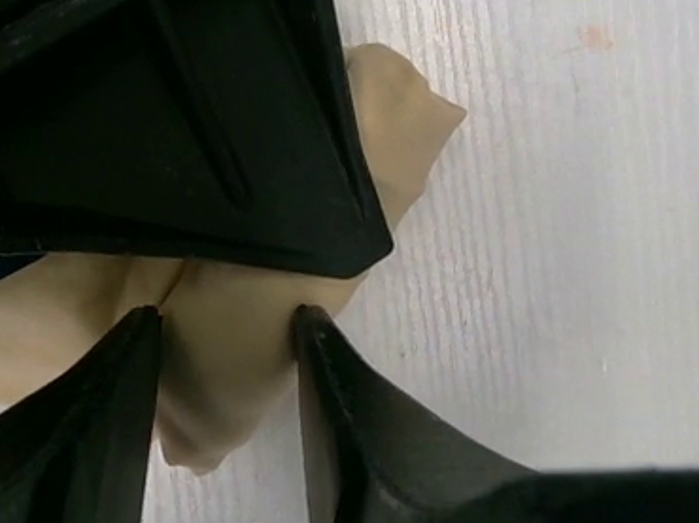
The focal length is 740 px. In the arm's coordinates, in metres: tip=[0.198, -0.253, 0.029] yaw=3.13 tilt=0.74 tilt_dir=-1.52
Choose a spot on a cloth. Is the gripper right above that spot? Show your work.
Cloth: pixel (0, 342)
Spot straight below the gripper: (231, 312)
Error right in the picture ~ -0.052 m
Error up in the picture ~ -0.011 m
Picture right, in the arm's axes = (cos(yaw), sin(yaw)) = (cos(3.13), sin(3.13)) = (-1.000, 0.012)
Picture up, in the arm's axes = (-sin(yaw), cos(yaw)) = (-0.012, -1.000)
Move = error right * picture right + error up * picture up = -0.052 * (-1.000, 0.012) + (-0.011) * (-0.012, -1.000) = (0.052, 0.010) m
Target = tip + move = (0.198, -0.253) + (0.052, 0.010) = (0.250, -0.243) m
Length of the move = sqrt(0.052**2 + 0.010**2) = 0.053 m
Lined up (within 0.02 m)? 0.053 >= 0.02, so no
